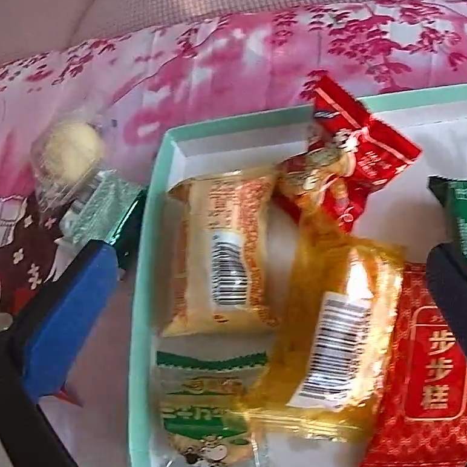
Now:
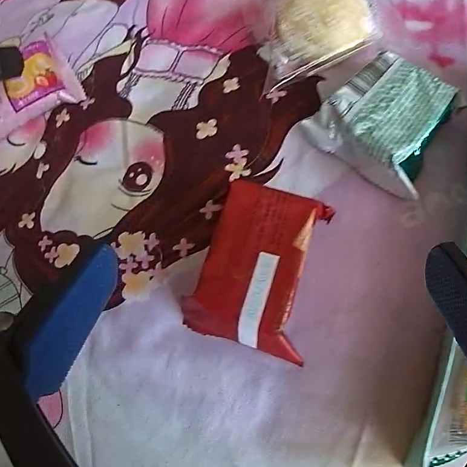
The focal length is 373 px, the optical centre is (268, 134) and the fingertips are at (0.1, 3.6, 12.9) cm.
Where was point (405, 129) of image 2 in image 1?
[102, 232]
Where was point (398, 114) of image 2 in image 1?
[98, 222]
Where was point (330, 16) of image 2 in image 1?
[58, 158]
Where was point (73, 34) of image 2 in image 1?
out of view
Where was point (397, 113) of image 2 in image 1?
[97, 221]
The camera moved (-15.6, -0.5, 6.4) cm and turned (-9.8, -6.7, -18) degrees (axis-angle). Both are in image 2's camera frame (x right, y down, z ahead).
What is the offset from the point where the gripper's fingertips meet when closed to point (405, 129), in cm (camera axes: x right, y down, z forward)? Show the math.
Match in image 1: (102, 232)
Lens distortion: too large to triangulate
Estimated depth ≈ 17.0 cm
Right of the camera ≈ 6.6 cm
Down from the camera ≈ -0.2 cm
Offset = (right, down, depth) - fingertips = (6.6, -0.2, 17.0) - (0.1, 3.6, 12.9) = (6.5, -3.8, 4.1) cm
Is that point where the fingertips would close? no
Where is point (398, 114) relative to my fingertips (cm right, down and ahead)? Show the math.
Match in image 1: (98, 222)
Lens distortion: too large to triangulate
Estimated depth ≈ 17.5 cm
Right of the camera ≈ 6.4 cm
Down from the camera ≈ -1.0 cm
Offset = (right, down, depth) - fingertips = (6.4, -1.0, 17.5) - (0.1, 3.6, 12.9) = (6.3, -4.6, 4.6) cm
Is that point where the fingertips would close? no
